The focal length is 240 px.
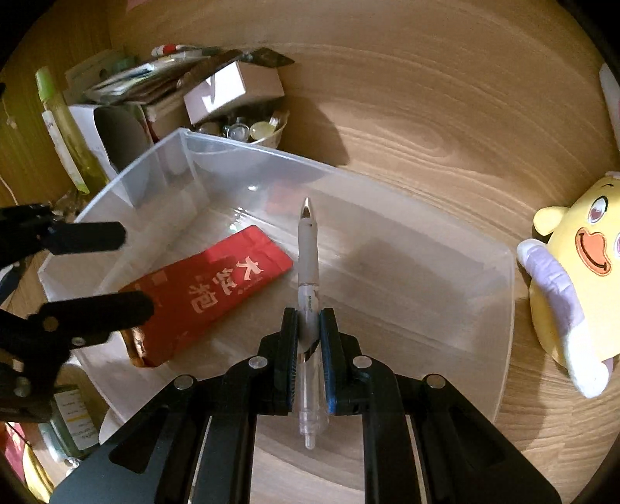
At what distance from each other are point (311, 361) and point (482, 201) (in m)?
0.238

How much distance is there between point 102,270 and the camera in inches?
5.30

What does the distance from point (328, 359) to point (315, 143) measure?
234 mm

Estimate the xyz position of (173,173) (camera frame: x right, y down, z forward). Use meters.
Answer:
(-0.113, -0.073, 0.174)

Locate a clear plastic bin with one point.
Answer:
[508, 279]

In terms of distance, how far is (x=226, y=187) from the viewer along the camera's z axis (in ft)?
0.620

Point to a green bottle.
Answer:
(66,128)

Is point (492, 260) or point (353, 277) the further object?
point (353, 277)

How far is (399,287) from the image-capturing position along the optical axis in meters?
0.168

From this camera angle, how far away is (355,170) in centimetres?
25.2

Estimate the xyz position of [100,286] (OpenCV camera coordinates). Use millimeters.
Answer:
(-163, 22, 137)

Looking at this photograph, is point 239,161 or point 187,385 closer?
point 187,385

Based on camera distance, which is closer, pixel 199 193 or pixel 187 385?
pixel 187 385

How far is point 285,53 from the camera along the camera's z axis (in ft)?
0.561

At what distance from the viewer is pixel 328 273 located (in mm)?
177

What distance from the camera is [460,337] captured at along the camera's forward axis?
0.148 meters

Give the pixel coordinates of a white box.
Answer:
(233, 91)

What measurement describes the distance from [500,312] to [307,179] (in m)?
0.197

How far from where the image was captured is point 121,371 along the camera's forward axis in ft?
0.419

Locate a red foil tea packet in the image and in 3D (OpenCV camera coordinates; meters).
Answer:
[217,287], at (-0.061, 0.020, 0.157)

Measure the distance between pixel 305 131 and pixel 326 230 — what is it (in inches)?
5.51
